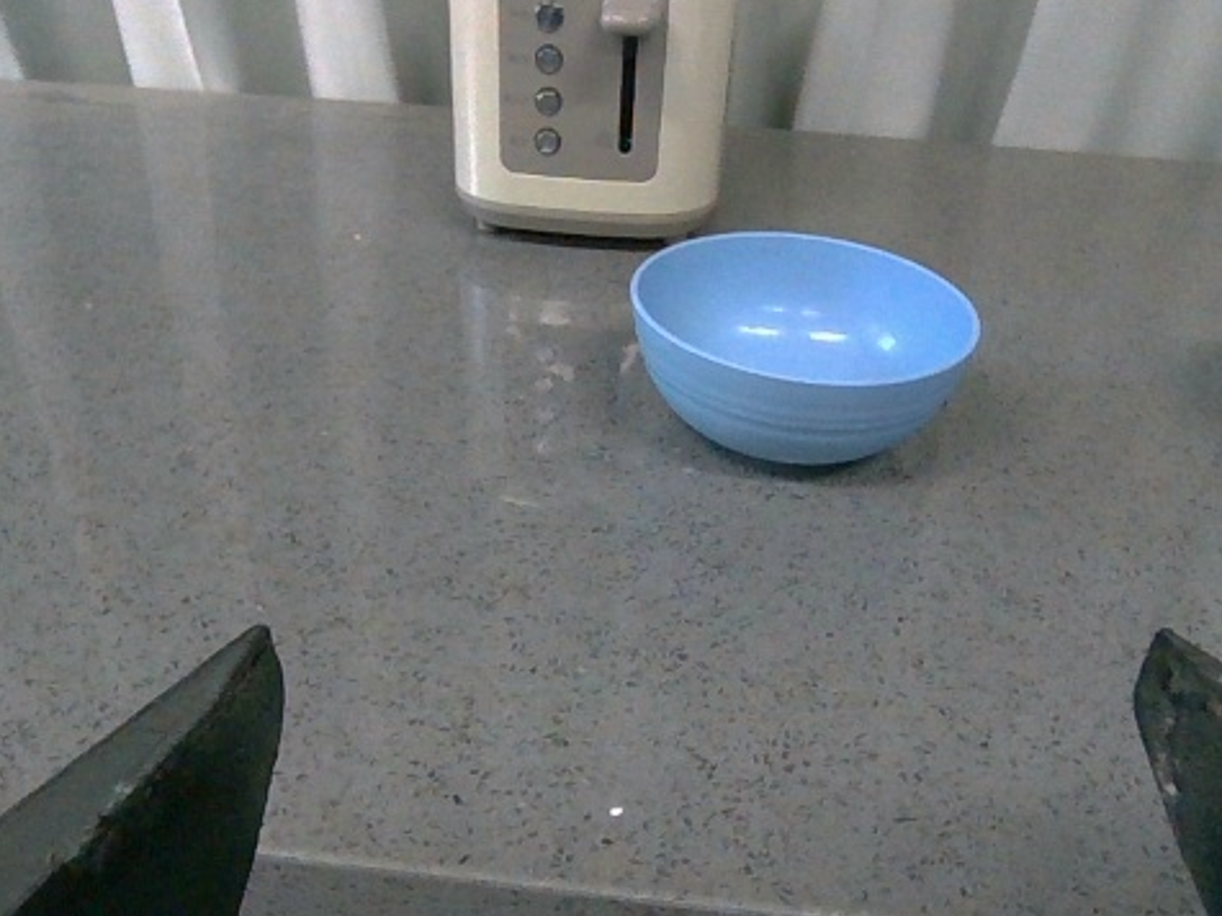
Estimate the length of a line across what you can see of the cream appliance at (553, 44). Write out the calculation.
Physical span ≈ 14.2 cm
Edges: (451, 40), (728, 51)
Span in pixels = √((728 - 451)² + (51 - 40)²) = 277 px
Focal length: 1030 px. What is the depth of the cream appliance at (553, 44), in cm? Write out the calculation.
Distance = focal length · physical span / span in pixels = 1030 · 14.2 / 277 = 52.8 cm
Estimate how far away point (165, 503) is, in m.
0.36
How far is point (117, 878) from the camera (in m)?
0.07
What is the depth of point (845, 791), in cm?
26.8
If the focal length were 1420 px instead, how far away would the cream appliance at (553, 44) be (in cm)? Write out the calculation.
Distance = focal length · physical span / span in pixels = 1420 · 14.2 / 277 = 72.8 cm
